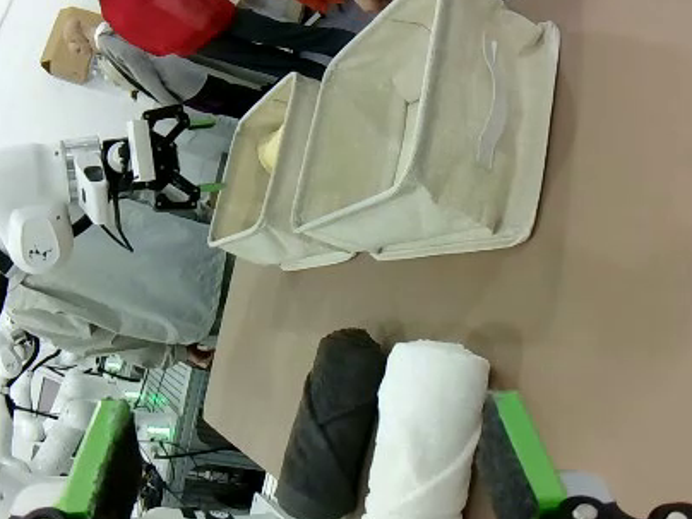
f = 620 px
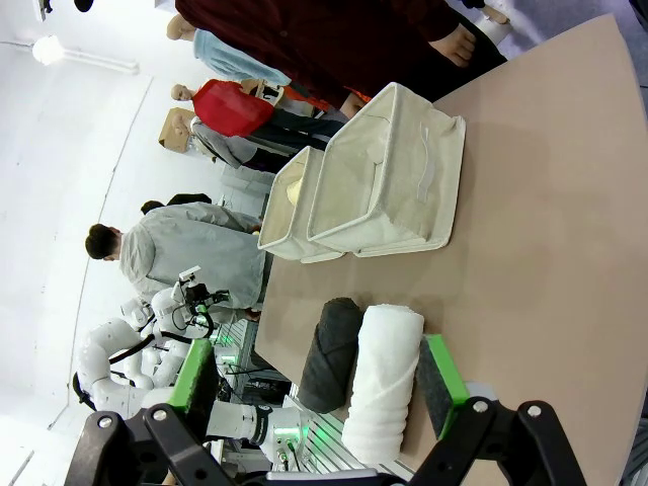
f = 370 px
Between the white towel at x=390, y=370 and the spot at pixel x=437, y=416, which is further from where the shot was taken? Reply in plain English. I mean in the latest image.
The white towel at x=390, y=370, by depth.
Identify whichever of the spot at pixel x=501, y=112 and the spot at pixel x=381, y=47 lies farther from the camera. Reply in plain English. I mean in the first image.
The spot at pixel x=381, y=47, I'd say.
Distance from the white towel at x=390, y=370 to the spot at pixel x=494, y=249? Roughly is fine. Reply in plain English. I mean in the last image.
Close to 202 mm.
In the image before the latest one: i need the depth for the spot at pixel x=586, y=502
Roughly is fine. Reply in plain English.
Its depth is about 97 mm.
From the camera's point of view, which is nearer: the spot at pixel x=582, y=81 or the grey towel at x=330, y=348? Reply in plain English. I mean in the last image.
the spot at pixel x=582, y=81
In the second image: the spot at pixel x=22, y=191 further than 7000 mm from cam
no
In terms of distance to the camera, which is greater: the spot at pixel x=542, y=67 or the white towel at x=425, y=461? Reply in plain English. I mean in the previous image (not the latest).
The more distant is the spot at pixel x=542, y=67.
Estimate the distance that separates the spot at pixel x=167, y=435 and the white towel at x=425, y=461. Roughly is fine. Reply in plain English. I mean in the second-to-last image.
1822 mm or so.
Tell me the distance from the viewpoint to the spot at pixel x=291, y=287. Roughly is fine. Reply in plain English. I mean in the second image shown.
It's roughly 1070 mm from the lens.
